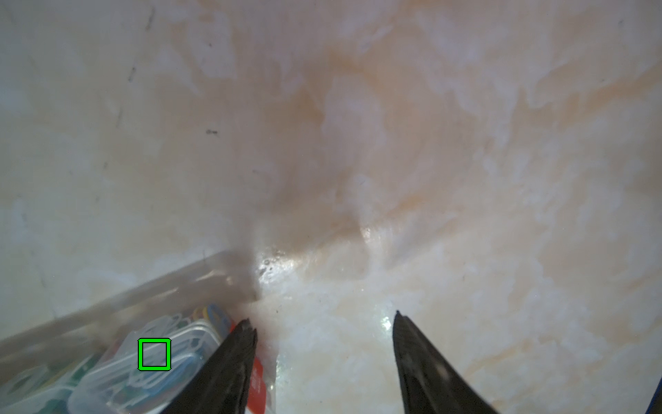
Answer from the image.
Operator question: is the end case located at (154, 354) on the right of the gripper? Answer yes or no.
No
